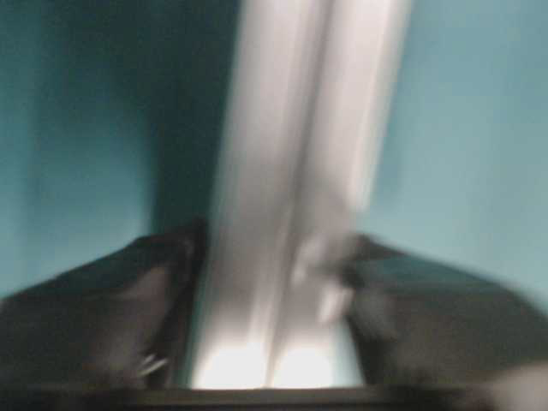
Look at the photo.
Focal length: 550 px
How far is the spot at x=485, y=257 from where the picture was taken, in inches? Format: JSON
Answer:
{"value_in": 7.7}
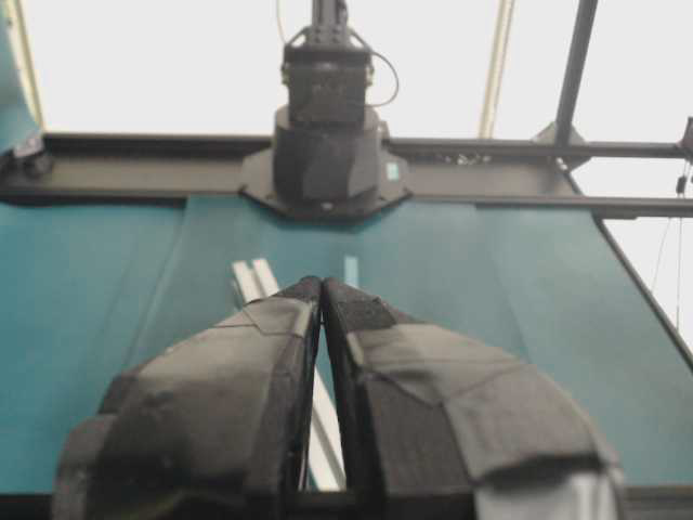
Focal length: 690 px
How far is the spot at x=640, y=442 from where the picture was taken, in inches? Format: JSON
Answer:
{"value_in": 20.5}
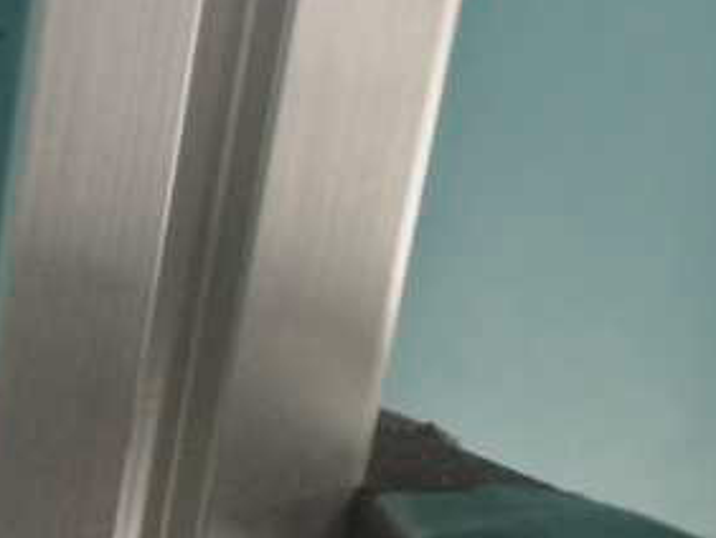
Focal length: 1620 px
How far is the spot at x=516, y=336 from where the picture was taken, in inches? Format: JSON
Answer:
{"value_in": 9.4}
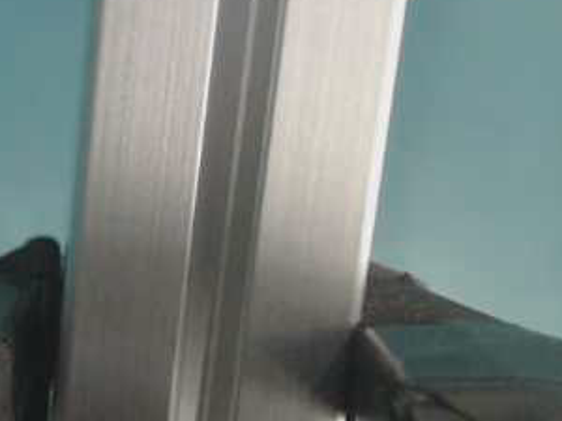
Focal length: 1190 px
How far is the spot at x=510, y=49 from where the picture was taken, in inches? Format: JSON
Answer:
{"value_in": 18.1}
